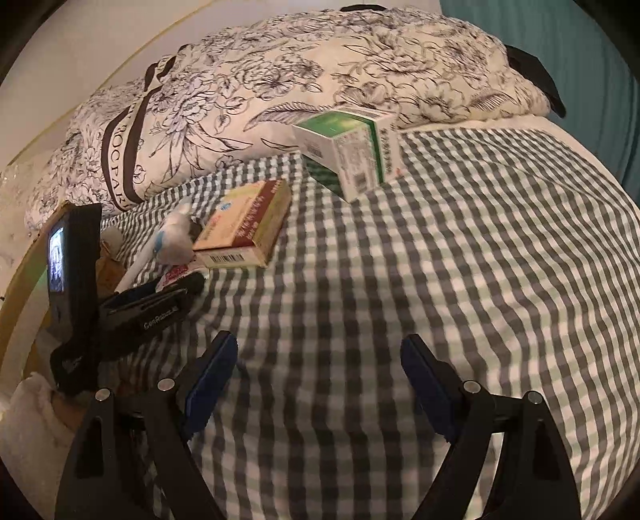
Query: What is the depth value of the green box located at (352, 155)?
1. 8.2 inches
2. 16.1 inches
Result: 1. 8.2 inches
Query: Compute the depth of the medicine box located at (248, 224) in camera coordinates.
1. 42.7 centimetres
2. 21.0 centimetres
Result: 2. 21.0 centimetres
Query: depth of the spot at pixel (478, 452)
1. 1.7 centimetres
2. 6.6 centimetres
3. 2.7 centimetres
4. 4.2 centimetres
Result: 4. 4.2 centimetres
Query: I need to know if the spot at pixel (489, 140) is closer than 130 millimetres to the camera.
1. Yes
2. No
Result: 2. No
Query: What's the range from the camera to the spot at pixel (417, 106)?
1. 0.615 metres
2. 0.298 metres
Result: 2. 0.298 metres
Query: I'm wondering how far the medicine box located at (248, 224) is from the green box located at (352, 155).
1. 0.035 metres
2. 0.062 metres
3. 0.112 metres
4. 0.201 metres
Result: 3. 0.112 metres
